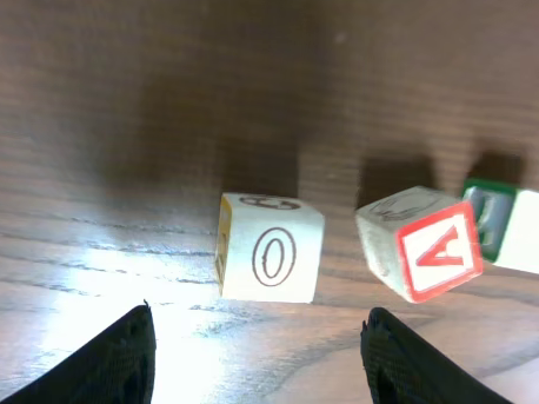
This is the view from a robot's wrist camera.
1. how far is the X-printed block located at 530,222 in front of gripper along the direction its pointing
2.0 in
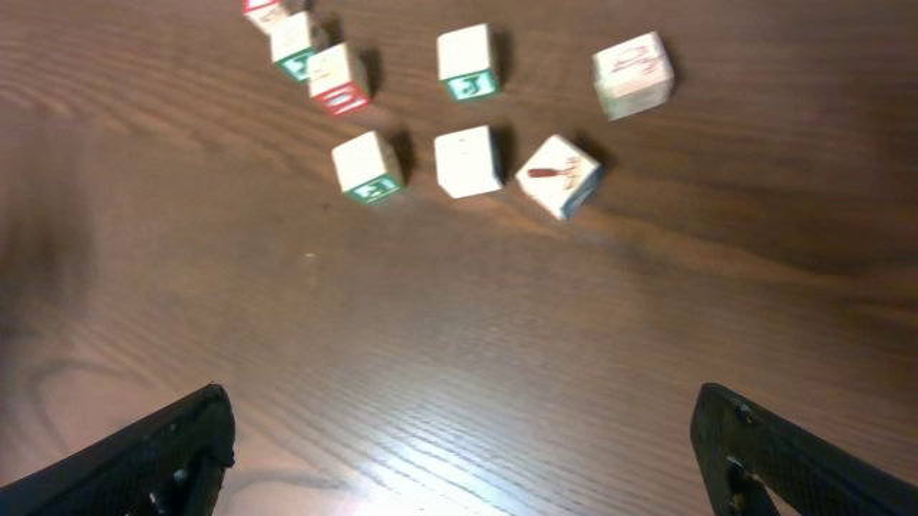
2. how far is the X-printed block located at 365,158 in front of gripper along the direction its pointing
8.1 in
